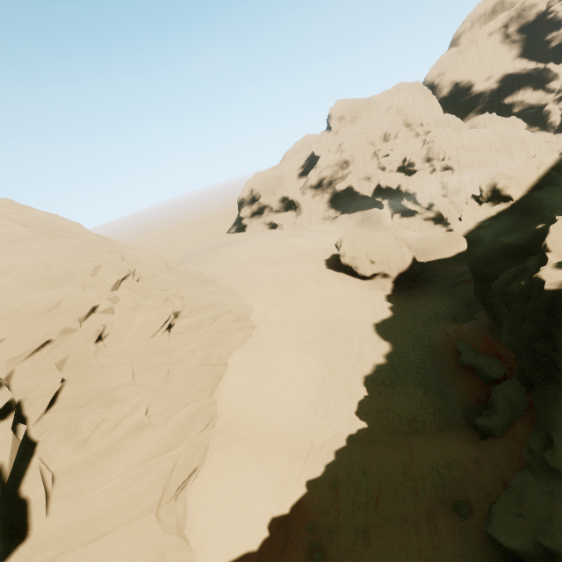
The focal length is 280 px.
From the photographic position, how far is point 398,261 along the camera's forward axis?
3244 cm

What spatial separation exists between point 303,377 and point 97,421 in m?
13.9

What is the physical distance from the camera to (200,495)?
37.8 feet

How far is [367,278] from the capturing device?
3422cm

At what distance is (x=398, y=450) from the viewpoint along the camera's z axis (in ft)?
49.6

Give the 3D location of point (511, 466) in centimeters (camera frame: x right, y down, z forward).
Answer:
(982, 791, 1197)

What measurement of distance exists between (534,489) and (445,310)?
19.1 m

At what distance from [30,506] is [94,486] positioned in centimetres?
191

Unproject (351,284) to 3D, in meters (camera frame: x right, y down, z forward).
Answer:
(8.31, 0.36, 33.03)

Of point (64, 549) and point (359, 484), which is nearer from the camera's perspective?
point (64, 549)

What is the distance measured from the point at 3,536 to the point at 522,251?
24262 mm

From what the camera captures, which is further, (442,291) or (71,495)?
(442,291)

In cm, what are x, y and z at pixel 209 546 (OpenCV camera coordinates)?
(-264, 980, 1037)

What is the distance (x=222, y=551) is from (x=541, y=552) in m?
10.1

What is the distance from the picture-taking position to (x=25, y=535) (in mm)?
6645

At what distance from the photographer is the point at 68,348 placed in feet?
38.4

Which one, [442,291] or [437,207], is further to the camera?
[437,207]

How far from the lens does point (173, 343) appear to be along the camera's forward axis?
17812 millimetres

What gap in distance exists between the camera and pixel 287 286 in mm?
32969

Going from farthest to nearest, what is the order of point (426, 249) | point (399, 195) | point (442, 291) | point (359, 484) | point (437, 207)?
1. point (399, 195)
2. point (437, 207)
3. point (426, 249)
4. point (442, 291)
5. point (359, 484)

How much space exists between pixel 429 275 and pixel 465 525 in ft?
89.0

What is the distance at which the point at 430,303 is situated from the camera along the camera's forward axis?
28.3 meters

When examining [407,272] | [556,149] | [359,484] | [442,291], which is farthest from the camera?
[556,149]
